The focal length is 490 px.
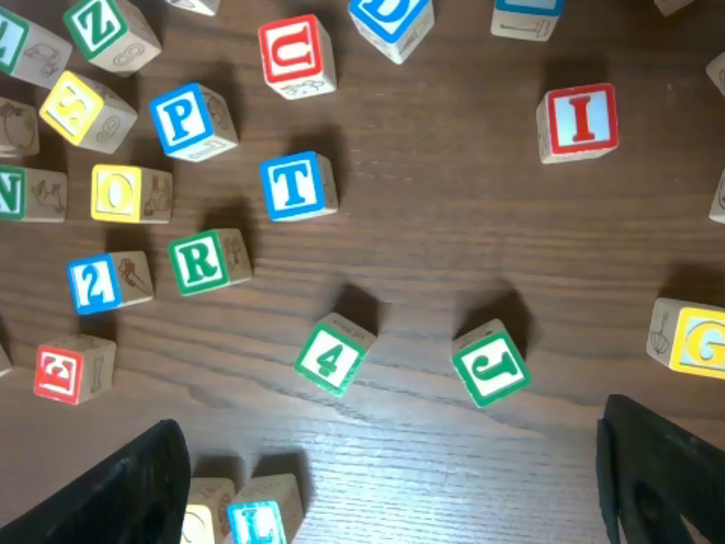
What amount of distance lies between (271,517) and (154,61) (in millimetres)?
267

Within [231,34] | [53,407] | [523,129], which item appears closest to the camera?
[523,129]

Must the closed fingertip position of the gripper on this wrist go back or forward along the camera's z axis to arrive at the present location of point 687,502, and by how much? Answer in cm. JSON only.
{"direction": "back", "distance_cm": 2.7}

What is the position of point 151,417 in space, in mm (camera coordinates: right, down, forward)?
(-131, 91, 310)

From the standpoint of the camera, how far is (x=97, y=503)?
6.9 centimetres

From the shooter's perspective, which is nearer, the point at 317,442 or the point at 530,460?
the point at 530,460

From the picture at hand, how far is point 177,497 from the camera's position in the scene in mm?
93

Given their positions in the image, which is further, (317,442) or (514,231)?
(317,442)

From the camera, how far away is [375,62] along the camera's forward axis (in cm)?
26.4

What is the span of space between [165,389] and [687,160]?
319mm

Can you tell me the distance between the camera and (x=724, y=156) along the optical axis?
0.769 ft

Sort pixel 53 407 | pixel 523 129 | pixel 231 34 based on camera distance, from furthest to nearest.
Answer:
pixel 53 407 > pixel 231 34 > pixel 523 129

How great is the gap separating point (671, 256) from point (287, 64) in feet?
0.711

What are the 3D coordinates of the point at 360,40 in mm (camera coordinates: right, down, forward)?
(-1, -126, 265)

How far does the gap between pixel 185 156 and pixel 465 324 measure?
0.588 ft

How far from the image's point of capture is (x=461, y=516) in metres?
0.276

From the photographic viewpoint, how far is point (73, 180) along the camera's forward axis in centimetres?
30.6

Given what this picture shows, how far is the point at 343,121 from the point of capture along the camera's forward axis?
0.270 meters

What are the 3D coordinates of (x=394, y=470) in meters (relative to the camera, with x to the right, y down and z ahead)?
(0.019, 0.114, 0.281)

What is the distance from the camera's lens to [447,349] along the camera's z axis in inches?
10.62

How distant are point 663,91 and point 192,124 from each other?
0.786ft

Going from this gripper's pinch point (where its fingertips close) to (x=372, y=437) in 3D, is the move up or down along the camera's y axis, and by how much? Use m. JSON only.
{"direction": "down", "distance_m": 0.061}

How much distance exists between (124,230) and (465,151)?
0.208 m

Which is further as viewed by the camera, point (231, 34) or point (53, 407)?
point (53, 407)

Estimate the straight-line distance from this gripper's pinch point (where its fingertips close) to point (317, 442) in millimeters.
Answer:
207

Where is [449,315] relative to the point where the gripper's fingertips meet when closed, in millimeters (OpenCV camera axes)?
(45, -11, 173)

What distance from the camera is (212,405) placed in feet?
0.987
